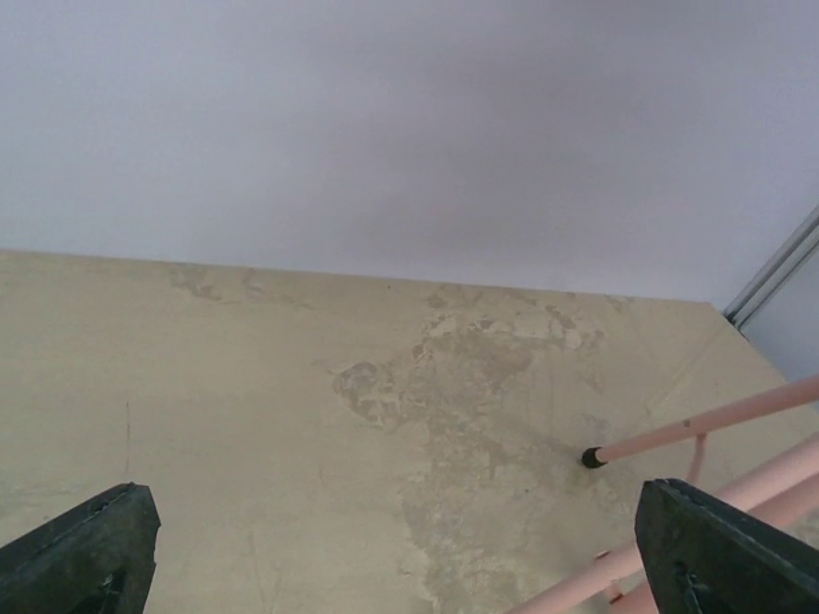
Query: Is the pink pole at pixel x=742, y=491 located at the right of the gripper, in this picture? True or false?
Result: true
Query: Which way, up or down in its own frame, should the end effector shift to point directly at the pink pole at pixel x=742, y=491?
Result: down
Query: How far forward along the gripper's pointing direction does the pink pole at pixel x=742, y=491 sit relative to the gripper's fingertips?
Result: 13.4 centimetres
